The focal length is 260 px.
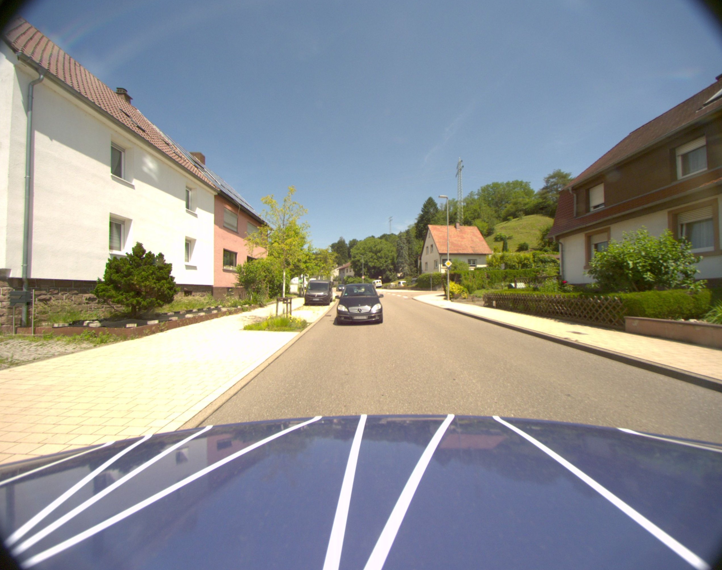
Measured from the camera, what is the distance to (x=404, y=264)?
67.1 meters

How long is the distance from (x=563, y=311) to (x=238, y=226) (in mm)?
19344

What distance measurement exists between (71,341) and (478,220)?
2779 inches

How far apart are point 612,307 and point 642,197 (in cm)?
671

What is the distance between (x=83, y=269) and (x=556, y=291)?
17.9 meters

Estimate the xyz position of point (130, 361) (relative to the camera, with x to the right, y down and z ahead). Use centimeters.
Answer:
(-474, 158, 538)

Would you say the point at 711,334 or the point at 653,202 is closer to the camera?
the point at 711,334

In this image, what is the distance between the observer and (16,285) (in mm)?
6773

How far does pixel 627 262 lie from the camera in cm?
679

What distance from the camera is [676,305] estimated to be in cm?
615

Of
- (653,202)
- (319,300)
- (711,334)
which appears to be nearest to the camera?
(711,334)

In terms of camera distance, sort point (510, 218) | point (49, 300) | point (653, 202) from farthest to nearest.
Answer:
point (510, 218) → point (653, 202) → point (49, 300)

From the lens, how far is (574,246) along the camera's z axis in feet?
44.4

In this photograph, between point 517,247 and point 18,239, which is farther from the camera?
point 517,247

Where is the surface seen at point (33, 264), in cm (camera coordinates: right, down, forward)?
(-877, -54, 706)

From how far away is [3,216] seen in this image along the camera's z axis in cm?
646

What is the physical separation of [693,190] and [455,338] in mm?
9183

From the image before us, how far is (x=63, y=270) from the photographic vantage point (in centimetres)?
776

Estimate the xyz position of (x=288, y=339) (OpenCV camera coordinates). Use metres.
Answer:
(-2.19, 1.66, 7.89)

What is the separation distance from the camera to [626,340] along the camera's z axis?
20.3 ft

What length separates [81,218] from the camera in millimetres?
8195

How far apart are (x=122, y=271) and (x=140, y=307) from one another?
1.22 m
